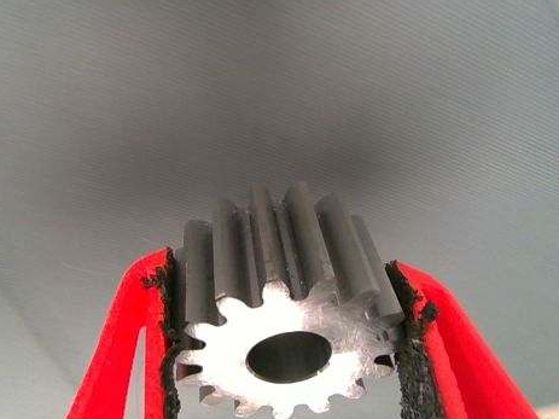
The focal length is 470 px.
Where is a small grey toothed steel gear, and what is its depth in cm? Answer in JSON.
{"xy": [290, 316], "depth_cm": 7.6}
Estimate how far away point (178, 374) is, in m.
0.084
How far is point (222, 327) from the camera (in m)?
0.076
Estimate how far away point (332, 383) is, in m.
0.086
